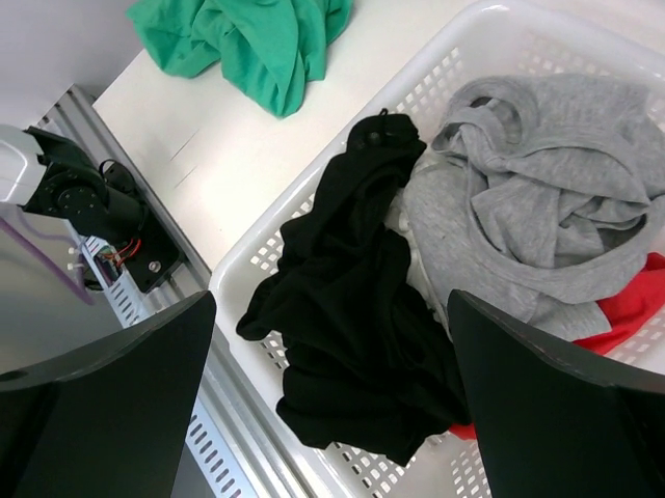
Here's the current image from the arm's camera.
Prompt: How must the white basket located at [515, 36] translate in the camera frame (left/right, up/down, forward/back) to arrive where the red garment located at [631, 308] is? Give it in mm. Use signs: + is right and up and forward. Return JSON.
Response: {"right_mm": 47, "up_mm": -201, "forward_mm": -56}

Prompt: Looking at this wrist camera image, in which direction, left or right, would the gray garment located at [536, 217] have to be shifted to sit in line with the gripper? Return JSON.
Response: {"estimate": "left"}

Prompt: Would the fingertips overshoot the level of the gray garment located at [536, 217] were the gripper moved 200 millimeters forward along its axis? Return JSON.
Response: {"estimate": true}

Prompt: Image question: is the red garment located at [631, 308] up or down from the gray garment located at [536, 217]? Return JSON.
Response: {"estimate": "down"}

